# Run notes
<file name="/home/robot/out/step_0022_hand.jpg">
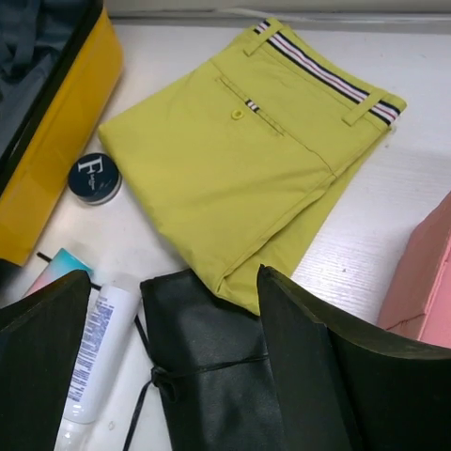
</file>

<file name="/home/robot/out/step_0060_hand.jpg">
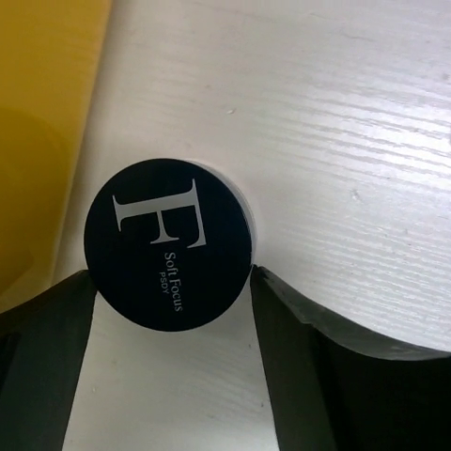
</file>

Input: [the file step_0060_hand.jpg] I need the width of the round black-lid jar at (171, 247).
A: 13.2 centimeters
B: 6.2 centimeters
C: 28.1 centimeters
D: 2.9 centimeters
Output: B
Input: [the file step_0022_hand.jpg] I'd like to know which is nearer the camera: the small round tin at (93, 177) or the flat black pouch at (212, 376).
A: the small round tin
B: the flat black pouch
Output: B
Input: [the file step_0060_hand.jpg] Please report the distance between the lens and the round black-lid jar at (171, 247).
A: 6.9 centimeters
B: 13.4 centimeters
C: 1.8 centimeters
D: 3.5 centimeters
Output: B
